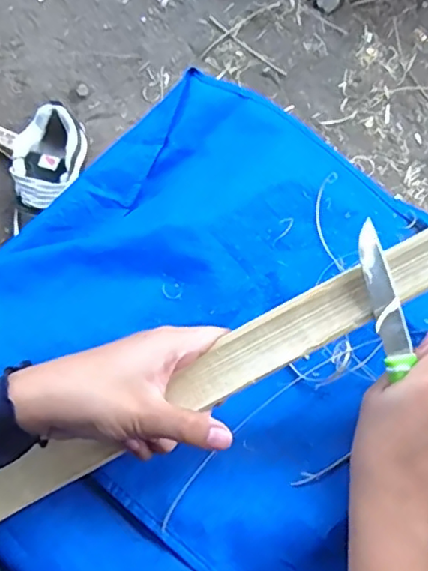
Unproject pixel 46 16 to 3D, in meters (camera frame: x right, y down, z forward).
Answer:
(-0.332, -0.540, 1.209)

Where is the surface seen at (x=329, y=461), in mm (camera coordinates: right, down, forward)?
(81, 122, 408)

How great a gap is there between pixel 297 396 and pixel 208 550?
0.121 metres

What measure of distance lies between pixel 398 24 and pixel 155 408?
1172mm

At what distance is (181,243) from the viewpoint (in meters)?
0.455

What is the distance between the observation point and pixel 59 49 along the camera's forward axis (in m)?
1.185

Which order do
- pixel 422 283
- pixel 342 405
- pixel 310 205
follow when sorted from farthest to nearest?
1. pixel 310 205
2. pixel 342 405
3. pixel 422 283

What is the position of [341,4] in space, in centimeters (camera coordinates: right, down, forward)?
(27.0, -58.9, 122.5)

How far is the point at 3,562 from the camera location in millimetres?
376

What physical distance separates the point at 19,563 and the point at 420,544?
0.797 ft

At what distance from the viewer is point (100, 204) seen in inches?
22.16

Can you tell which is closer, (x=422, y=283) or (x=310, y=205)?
(x=422, y=283)

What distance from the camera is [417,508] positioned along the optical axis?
34.1 cm

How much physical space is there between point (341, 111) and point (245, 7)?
0.298 metres

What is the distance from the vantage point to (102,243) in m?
0.461

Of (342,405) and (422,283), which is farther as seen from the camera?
(342,405)

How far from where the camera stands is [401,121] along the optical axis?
1.195m

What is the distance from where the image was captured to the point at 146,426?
328 millimetres

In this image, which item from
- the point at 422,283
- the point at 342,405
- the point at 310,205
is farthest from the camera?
the point at 310,205

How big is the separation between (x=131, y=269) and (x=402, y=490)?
0.246 metres

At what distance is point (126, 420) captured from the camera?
1.081 feet

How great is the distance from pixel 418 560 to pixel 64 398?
0.724 ft
